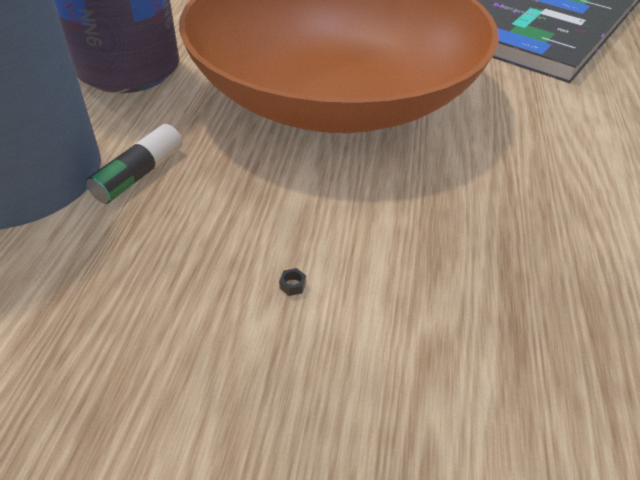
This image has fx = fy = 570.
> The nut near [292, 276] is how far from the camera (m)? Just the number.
0.230
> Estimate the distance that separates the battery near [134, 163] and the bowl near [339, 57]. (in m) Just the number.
0.156
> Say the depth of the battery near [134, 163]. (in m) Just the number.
0.262
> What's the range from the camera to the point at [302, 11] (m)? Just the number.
0.366
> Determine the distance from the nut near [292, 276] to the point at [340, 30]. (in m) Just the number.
0.205
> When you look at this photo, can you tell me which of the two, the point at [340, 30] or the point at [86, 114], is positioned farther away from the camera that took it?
point at [340, 30]
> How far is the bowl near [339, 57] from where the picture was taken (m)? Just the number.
0.355
